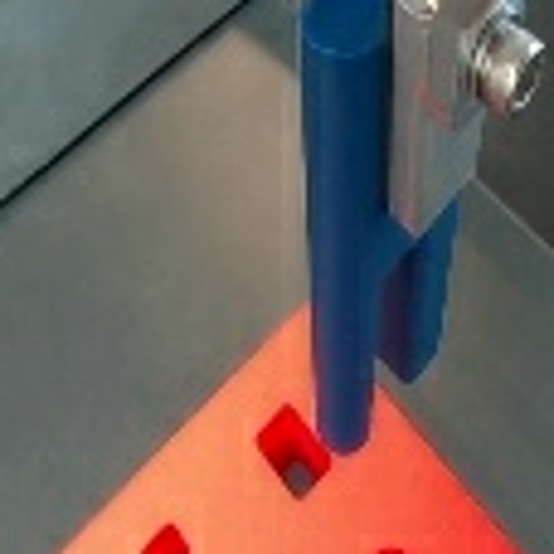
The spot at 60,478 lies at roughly 43.8 centimetres from the camera.
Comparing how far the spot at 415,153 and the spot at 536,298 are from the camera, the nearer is the spot at 415,153.
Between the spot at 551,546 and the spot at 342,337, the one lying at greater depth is the spot at 551,546.
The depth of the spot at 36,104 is 52.8 centimetres.
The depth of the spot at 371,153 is 13.5 centimetres.
